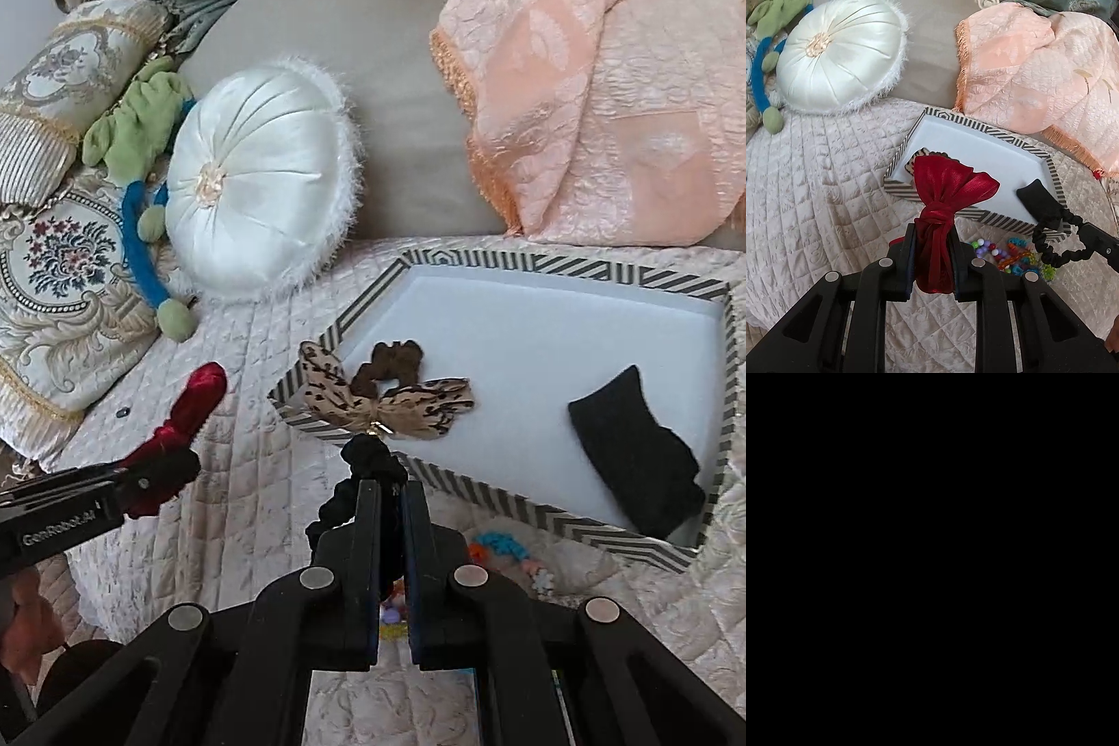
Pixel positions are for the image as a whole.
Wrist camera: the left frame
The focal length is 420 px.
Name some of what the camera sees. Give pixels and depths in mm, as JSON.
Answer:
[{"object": "black pouch", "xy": [637, 449], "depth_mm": 194}, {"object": "round white pillow", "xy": [260, 189], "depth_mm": 497}, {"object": "leopard bow", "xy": [391, 405], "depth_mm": 310}, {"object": "small brown scrunchie", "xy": [394, 359], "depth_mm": 346}, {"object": "striped tray", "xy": [730, 380], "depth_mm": 199}]

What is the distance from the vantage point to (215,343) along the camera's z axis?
0.554 metres

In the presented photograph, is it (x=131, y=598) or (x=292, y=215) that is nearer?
(x=131, y=598)

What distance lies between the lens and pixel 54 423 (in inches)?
20.99

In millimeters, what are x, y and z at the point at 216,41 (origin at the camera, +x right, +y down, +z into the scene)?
(-301, -635, 582)

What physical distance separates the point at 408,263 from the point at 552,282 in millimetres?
160

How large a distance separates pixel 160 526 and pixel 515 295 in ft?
1.292

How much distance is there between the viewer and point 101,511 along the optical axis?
131 millimetres

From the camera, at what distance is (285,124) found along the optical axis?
0.465 m

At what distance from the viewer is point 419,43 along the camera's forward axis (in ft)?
1.368

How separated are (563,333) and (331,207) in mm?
325

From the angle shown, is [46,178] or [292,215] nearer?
[292,215]

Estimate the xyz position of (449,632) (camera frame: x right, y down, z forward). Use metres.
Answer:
(0.014, 0.047, 0.065)

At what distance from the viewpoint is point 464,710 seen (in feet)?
0.510

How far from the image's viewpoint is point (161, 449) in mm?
201

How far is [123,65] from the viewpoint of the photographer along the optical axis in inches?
23.92

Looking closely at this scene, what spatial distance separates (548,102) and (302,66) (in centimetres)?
36.3
